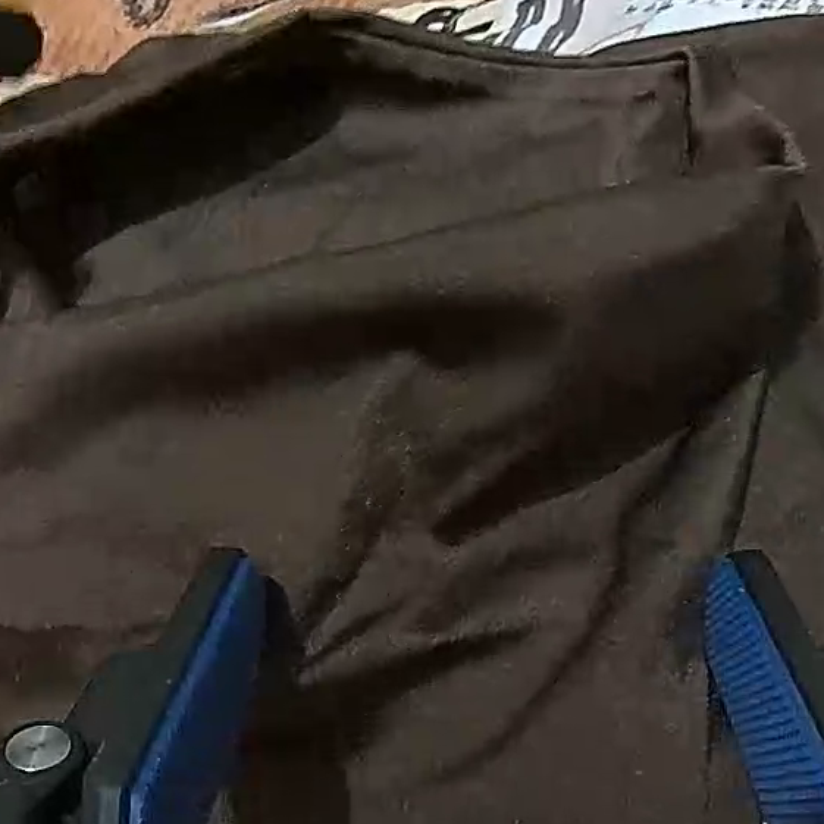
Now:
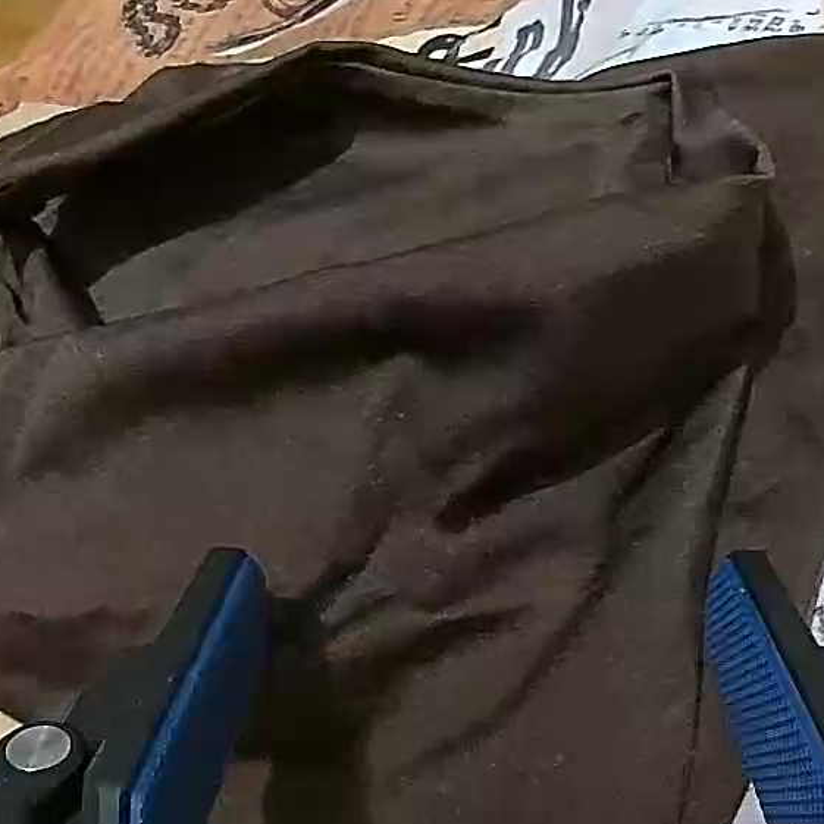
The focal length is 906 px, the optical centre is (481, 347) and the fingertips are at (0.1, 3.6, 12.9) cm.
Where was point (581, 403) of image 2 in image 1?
[591, 404]
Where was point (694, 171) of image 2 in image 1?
[712, 156]
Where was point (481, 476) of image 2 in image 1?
[482, 484]
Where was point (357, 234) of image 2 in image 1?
[353, 216]
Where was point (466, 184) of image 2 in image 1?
[469, 164]
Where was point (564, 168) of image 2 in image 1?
[574, 149]
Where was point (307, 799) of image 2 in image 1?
out of view
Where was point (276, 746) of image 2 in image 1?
[248, 773]
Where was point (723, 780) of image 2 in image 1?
[735, 810]
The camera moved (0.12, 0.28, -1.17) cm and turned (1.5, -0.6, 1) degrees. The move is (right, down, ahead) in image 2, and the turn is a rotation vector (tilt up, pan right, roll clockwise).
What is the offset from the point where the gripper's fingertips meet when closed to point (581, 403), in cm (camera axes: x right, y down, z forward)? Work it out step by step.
Match in image 1: (591, 404)
Lens distortion: small
Corrected for the turn = (591, 404) rotated by (-1.5, 0.6, -1) degrees = (602, 426)
Disparity in y = 426 - 403 = 23 px
Pixels from centre = 426 - 347 = 79 px
Depth = (focal length * move down - pixels from centre * move ahead) / disparity = (906 * 0.28 - 79 * (-1.17)) / 23 = (253.68 - (-92.43)) / 23 = 346.11 / 23 = 15.0 cm
Right of the camera = (x - centre x) * depth / focal length = (581 - 481) * 15.0 / 906 = 1.7 cm
Down from the camera = (y - centre y) * depth / focal length = (403 - 347) * 15.0 / 906 = 0.9 cm
Offset = (right, down, depth) - fingertips = (1.7, 0.9, 15.0) - (0.1, 3.6, 12.9) = (1.6, -2.7, 2.1) cm
Between the fingers? no
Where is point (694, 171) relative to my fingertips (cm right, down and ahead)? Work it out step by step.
Match in image 1: (712, 156)
Lens distortion: too large to triangulate
Estimated depth ~ 15.8 cm
Right of the camera ~ 3.8 cm
Down from the camera ~ -3.2 cm
Offset = (right, down, depth) - fingertips = (3.8, -3.2, 15.8) - (0.1, 3.6, 12.9) = (3.7, -6.8, 2.9) cm
Between the fingers? no
